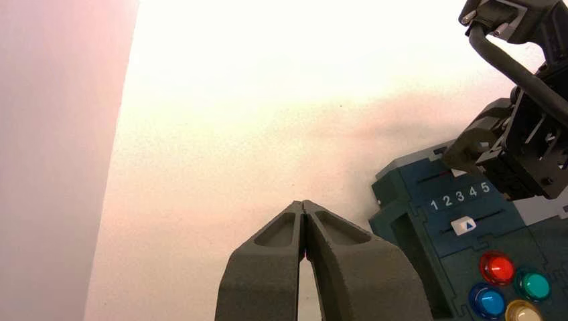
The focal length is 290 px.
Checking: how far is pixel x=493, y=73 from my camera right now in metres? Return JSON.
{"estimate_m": 0.449}

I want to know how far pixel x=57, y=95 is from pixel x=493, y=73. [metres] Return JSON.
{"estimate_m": 0.689}

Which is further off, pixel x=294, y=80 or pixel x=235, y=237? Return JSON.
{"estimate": "pixel x=294, y=80"}

